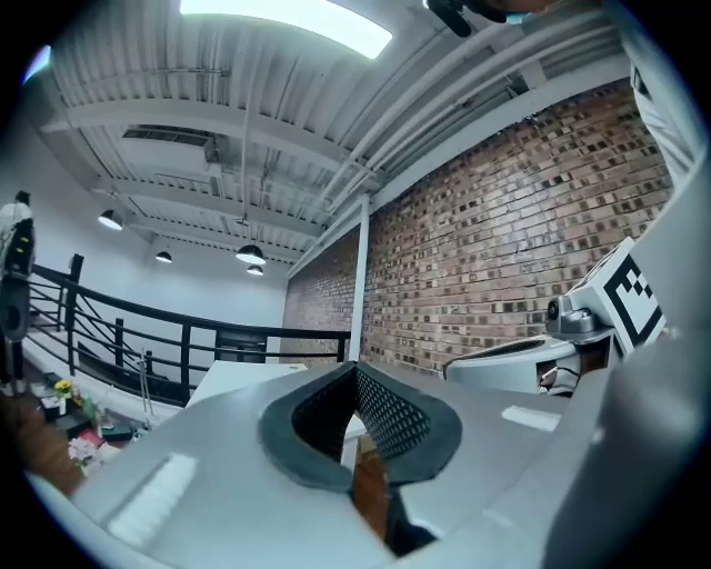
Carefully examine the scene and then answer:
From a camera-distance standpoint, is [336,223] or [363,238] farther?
[336,223]

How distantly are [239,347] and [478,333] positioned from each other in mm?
7491

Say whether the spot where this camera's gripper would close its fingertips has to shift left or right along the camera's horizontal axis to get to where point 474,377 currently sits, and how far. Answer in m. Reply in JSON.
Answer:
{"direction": "right", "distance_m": 0.082}

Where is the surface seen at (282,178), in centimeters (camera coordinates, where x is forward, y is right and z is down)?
(211.6, -106.8, -151.1)

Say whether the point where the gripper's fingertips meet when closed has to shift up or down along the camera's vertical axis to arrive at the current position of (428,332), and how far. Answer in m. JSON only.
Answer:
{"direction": "down", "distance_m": 0.302}

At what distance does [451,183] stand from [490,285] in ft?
2.71

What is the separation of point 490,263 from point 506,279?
12.9cm

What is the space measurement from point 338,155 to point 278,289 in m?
4.96

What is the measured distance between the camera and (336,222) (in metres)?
2.58

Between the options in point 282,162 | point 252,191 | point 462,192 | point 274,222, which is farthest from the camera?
point 274,222

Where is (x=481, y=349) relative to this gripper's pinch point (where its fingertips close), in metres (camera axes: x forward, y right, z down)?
(0.654, 0.684, 0.321)

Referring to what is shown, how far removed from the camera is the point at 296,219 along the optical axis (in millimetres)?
3301

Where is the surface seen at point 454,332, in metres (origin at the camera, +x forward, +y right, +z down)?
(0.924, 0.608, 0.315)

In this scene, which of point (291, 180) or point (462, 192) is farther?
point (291, 180)

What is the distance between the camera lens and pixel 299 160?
191.0 centimetres

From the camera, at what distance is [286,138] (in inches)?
51.40

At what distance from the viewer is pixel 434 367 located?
0.98 meters

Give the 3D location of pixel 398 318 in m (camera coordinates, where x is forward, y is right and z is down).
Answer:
(1.358, 0.352, 0.306)

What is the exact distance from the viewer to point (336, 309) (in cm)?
240.8

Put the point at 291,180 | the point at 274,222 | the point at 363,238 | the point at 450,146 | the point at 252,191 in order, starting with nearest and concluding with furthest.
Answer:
the point at 450,146 < the point at 363,238 < the point at 291,180 < the point at 252,191 < the point at 274,222

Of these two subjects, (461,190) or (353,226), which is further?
(353,226)

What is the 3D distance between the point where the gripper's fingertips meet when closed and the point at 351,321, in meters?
1.92

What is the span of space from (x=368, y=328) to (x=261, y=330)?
1001mm

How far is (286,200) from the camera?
2.78m

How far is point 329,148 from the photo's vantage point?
5.150 feet

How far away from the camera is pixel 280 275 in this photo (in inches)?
221.90

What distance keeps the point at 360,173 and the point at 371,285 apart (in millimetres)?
1202
